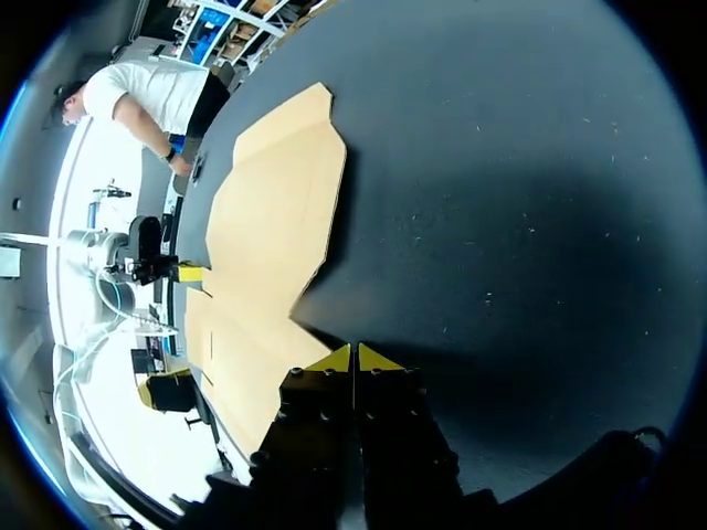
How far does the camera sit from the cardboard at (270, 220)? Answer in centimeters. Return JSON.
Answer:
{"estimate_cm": 16.9}
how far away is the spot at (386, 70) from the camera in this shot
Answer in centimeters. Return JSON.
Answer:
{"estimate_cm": 11.0}
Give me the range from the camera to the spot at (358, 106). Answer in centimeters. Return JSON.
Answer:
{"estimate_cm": 12.2}
